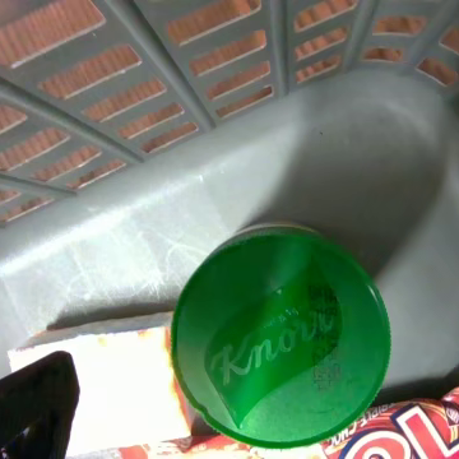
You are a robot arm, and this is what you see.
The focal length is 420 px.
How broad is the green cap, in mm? about 63 millimeters
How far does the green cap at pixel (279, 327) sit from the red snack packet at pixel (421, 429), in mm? about 116 millimeters
